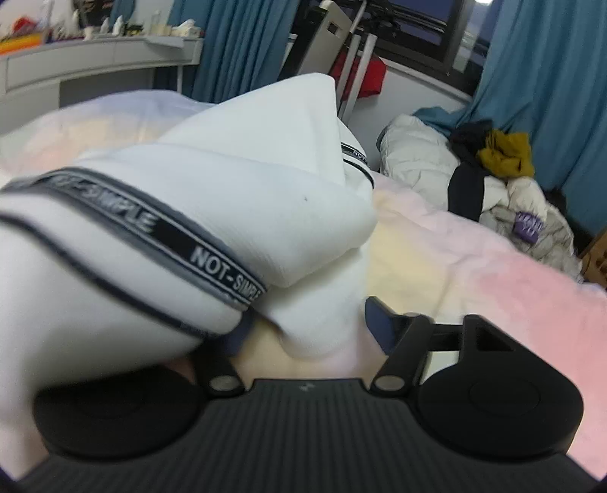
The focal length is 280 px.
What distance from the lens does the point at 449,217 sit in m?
0.323

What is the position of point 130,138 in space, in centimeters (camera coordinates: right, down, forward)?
(-21.2, -11.3, 27.4)

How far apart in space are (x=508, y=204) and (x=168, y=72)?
195.9 centimetres

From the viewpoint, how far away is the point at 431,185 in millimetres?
765

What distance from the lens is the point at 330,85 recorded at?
0.257 m

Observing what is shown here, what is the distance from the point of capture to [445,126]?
98.7 cm

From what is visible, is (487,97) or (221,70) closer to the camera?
(487,97)

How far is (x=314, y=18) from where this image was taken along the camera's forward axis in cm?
55.3

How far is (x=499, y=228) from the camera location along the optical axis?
2.439 feet

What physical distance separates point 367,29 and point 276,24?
56.5 cm

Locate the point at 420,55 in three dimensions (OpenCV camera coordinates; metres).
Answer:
(0.564, -0.892, 1.131)

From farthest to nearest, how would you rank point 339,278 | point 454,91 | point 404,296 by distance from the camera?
point 454,91
point 404,296
point 339,278

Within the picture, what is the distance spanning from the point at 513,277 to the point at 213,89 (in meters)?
1.722

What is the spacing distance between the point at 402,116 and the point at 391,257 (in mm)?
939

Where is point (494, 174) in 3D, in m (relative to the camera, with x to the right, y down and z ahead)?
(0.630, -0.198, 0.787)

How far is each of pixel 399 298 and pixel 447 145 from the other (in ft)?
2.924

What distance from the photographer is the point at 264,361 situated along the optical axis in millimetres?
153

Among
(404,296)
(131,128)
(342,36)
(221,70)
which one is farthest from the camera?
(221,70)

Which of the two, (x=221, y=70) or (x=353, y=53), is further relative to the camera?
(x=221, y=70)

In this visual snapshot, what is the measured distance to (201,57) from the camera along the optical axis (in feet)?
4.456

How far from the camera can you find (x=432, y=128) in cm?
98.3

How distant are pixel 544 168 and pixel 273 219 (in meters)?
1.502
